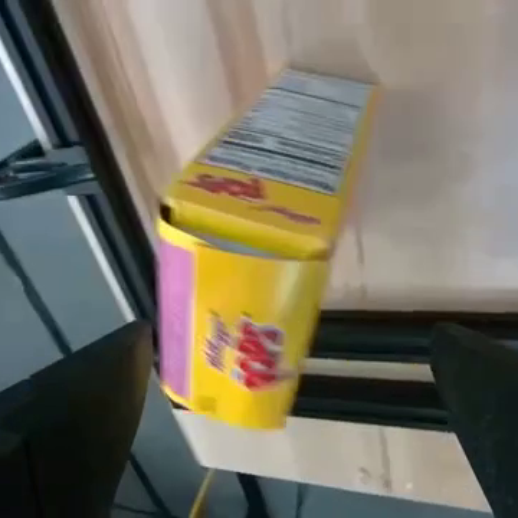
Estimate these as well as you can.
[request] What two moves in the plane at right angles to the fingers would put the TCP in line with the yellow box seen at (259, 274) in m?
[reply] left: 0.009, up: 0.017
